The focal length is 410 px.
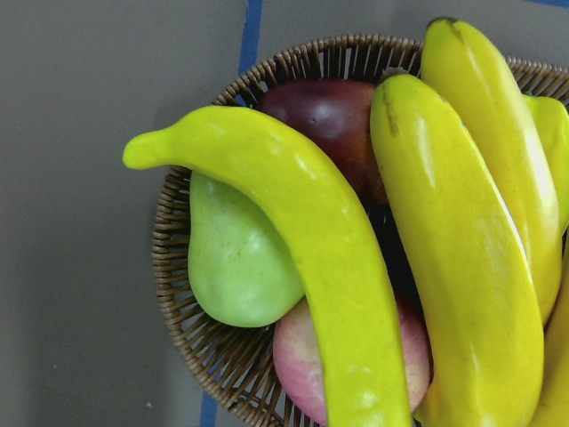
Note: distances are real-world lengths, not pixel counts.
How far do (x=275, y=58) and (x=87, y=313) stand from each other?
19.4cm

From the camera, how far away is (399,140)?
0.552 ft

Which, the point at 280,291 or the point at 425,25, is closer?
the point at 280,291

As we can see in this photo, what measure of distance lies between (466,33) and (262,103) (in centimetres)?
9.9

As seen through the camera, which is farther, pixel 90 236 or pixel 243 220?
pixel 90 236

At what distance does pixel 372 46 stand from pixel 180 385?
23.8 cm

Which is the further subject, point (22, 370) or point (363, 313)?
point (22, 370)

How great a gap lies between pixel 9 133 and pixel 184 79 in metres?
0.110

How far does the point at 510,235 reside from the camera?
161 mm

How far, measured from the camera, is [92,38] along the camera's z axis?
0.803 ft

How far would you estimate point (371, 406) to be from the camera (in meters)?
0.161

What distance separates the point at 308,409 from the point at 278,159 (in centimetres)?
12.6

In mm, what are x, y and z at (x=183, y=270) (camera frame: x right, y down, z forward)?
(-57, 33, 232)

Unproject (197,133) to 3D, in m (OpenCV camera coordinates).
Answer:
(-0.037, -0.034, 0.176)

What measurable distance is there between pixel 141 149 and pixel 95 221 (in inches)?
3.50

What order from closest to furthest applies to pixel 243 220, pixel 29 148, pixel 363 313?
pixel 363 313 < pixel 243 220 < pixel 29 148

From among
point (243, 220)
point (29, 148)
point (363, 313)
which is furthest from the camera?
point (29, 148)

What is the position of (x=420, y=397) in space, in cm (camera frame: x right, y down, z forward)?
(6.6, 9.0, 19.8)

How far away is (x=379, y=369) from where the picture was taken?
0.161 metres

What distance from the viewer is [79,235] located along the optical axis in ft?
0.836

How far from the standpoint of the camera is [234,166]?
0.170 m

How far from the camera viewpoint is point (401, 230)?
0.585 ft

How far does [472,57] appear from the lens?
0.585ft
